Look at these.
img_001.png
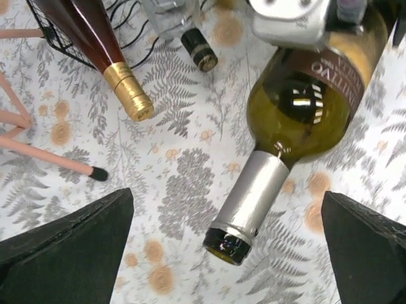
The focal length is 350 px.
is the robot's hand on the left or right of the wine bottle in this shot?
left
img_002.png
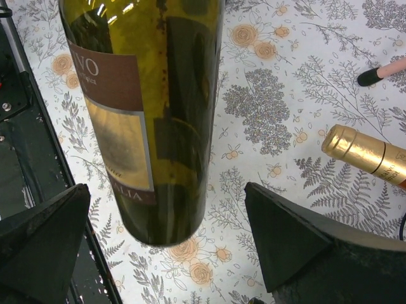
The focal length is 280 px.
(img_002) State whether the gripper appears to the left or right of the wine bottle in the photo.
left
